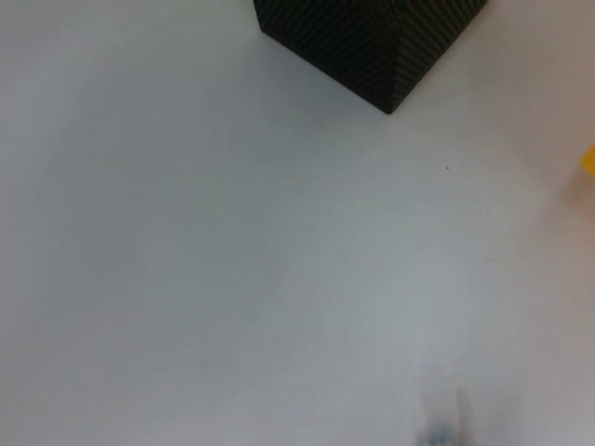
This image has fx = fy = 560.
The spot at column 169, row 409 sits 20 cm from the camera.
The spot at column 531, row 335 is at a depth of 20 cm.
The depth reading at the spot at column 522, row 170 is 22 cm.
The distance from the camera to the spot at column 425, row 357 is 20 cm.
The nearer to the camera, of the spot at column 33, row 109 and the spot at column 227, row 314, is the spot at column 227, row 314.
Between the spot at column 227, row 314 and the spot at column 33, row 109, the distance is 13 cm.
